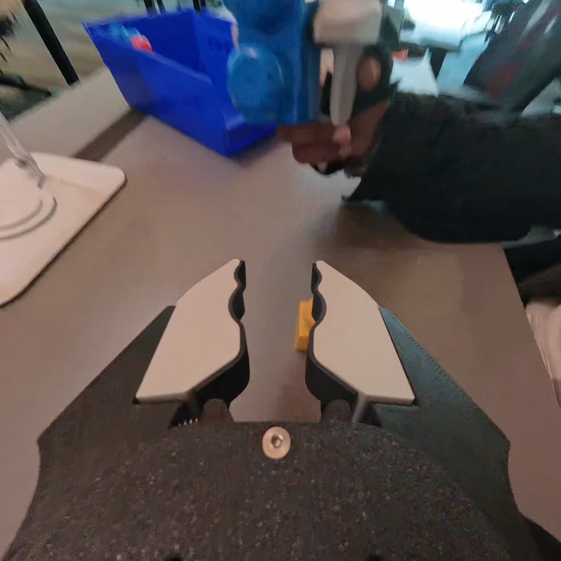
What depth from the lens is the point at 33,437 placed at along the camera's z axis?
172mm

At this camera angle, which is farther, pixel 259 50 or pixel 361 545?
pixel 259 50

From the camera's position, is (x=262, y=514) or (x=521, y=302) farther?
(x=521, y=302)

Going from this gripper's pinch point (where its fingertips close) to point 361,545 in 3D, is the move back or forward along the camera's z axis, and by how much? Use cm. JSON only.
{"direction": "back", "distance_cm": 10.6}

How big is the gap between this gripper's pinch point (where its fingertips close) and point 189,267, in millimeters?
151

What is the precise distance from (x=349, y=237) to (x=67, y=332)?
30.8 centimetres

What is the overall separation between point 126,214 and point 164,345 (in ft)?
0.946

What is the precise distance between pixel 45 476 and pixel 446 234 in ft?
1.188

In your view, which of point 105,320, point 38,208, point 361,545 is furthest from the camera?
point 38,208

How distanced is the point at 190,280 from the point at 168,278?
23 mm

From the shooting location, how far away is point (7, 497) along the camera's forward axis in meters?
0.155

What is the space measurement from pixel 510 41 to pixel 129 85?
127.1 cm

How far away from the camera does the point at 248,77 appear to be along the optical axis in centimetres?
10.0

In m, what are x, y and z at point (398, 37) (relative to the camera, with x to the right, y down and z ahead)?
(0.079, -0.162, 0.156)

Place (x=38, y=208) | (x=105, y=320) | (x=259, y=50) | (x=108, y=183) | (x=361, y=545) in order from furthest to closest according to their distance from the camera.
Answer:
1. (x=108, y=183)
2. (x=38, y=208)
3. (x=105, y=320)
4. (x=259, y=50)
5. (x=361, y=545)

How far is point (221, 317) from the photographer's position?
0.087 m

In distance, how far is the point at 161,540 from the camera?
3.7cm

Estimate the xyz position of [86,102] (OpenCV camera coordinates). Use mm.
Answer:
(-359, -329, 435)

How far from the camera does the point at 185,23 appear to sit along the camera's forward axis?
447mm

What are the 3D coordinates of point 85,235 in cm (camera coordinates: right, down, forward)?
(-22.6, -5.2, 27.2)

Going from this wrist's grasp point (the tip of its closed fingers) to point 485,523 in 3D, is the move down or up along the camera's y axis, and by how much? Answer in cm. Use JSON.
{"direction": "down", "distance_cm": 5.0}

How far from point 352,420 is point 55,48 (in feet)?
8.810

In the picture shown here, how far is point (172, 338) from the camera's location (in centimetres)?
7.7

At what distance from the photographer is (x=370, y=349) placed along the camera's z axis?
0.075 m

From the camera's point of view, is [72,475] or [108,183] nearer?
[72,475]

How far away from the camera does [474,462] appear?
50 mm

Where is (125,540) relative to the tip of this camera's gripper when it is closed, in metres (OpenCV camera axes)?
(-0.023, 0.050, -0.106)
